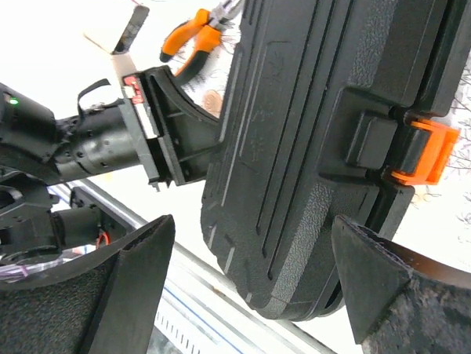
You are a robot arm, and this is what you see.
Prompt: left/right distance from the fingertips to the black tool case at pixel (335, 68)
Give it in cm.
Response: right: 3.9 centimetres

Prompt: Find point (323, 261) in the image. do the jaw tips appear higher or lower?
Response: higher

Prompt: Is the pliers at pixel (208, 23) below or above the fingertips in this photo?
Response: above

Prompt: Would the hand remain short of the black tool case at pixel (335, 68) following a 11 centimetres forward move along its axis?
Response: no

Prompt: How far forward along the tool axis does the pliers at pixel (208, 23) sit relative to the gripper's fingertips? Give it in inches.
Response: 9.6 inches

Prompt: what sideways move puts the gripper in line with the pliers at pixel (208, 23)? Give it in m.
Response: left: 0.047 metres

